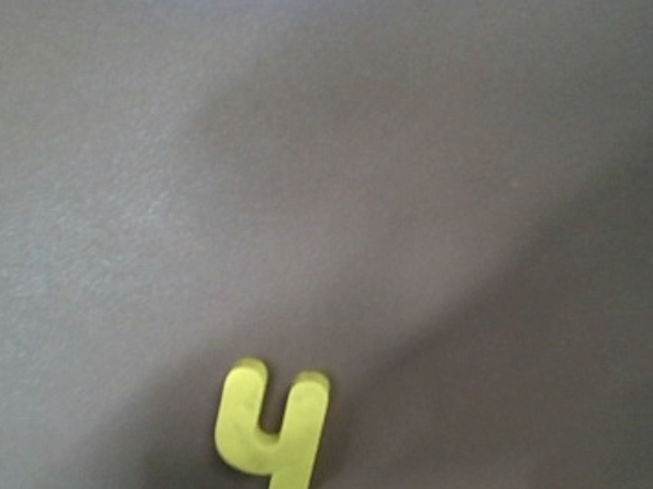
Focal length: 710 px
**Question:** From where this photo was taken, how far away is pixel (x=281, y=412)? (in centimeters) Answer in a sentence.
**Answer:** The distance between the lens and pixel (x=281, y=412) is 16.2 centimeters.

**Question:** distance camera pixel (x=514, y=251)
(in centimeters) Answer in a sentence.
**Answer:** The distance from the camera to pixel (x=514, y=251) is 15.6 centimeters.

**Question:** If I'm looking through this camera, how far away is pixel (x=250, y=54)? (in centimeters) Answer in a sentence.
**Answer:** The distance from the camera to pixel (x=250, y=54) is 15.2 centimeters.

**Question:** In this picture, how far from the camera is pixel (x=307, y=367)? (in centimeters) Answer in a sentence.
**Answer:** The depth of pixel (x=307, y=367) is 16.1 centimeters.

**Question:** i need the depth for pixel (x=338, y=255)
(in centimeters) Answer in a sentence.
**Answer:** The depth of pixel (x=338, y=255) is 15.7 centimeters.

